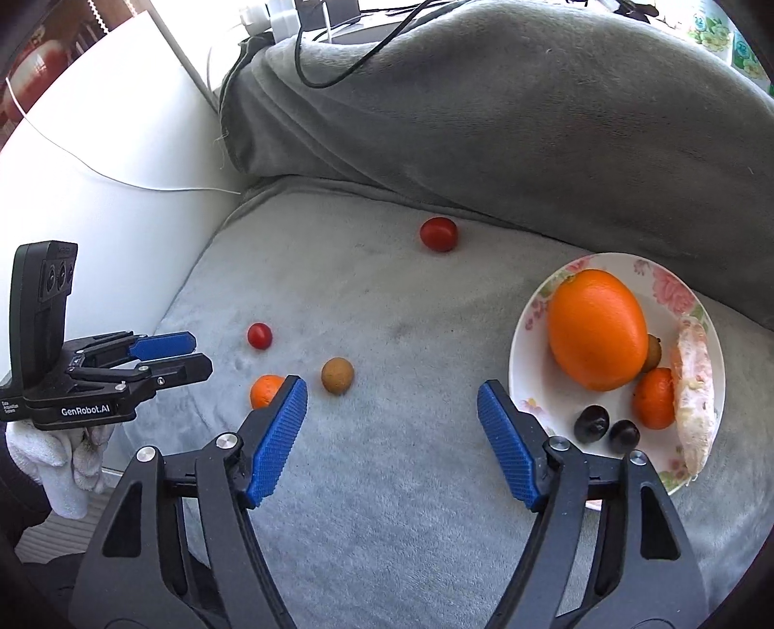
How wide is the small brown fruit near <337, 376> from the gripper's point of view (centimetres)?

About 2.4 cm.

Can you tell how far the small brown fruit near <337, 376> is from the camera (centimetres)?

Looks like 21.1 cm.

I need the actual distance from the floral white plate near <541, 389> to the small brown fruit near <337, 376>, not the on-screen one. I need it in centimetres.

About 14.1 cm apart.

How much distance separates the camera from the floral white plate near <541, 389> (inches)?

6.5 in from the camera.

